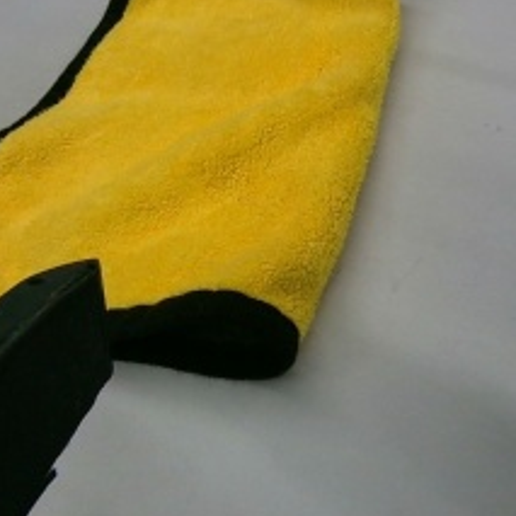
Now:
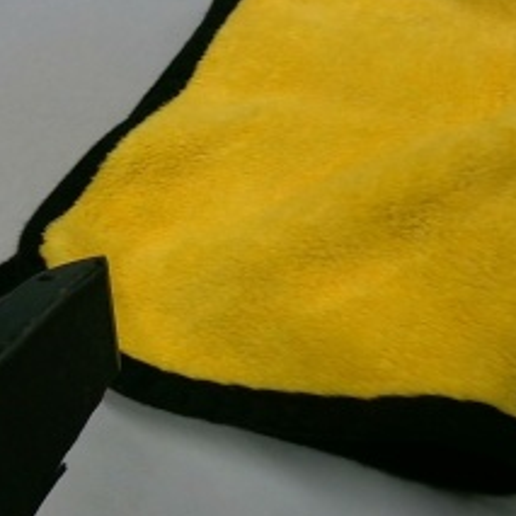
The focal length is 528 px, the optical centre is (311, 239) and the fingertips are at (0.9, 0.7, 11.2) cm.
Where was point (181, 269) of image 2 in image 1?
[36, 232]
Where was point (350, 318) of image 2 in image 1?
[160, 251]
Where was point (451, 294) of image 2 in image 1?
[245, 223]
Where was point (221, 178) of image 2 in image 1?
[83, 162]
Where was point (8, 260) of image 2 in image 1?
out of view
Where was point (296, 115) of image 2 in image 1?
[149, 105]
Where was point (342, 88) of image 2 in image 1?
[189, 80]
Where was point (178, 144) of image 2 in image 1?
[47, 138]
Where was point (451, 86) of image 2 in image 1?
[278, 65]
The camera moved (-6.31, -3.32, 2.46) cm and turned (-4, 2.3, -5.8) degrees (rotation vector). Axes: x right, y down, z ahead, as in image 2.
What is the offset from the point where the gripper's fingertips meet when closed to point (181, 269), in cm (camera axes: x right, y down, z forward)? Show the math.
Same point in image 1: (36, 232)
Lens distortion: small
Corrected for the turn = (36, 232) rotated by (4, -2.3, 5.8) degrees = (11, 165)
Shift in x = 11 - 181 = -170 px
Pixels from centre = 11 - 311 = -300 px
Depth = (focal length · move right - pixels from centre · move ahead) / shift = (528 · (-6.31) - (-300) · 2.46) / (-170) = (-3331.68 - (-738)) / (-170) = -2593.68 / (-170) = 15.3 cm
Right of the camera = (x - centre x) · depth / focal length = (181 - 311) · 15.3 / 528 = -3.8 cm
Down from the camera = (y - centre y) · depth / focal length = (269 - 239) · 15.3 / 528 = 0.9 cm
From the fingertips = (right, down, depth) - fingertips = (-3.8, 0.9, 15.3) - (0.9, 0.7, 11.2) = (-4.7, 0.2, 4.1) cm
Between the fingers? no
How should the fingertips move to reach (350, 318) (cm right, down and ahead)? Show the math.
Same point in image 1: (160, 251)
Lens distortion: small
Corrected for the turn = (160, 251) rotated by (4, -2.3, 5.8) degrees = (138, 197)
Shift in x = 138 - 350 = -212 px
Pixels from centre = 138 - 311 = -173 px
Depth = (focal length · move right - pixels from centre · move ahead) / shift = (528 · (-6.31) - (-173) · 2.46) / (-212) = (-3331.68 - (-425.58)) / (-212) = -2906.1 / (-212) = 13.7 cm
Right of the camera = (x - centre x) · depth / focal length = (350 - 311) · 13.7 / 528 = 1.0 cm
Down from the camera = (y - centre y) · depth / focal length = (318 - 239) · 13.7 / 528 = 2.0 cm
From the fingertips = (right, down, depth) - fingertips = (1.0, 2.0, 13.7) - (0.9, 0.7, 11.2) = (0.1, 1.3, 2.5) cm
Between the fingers? no
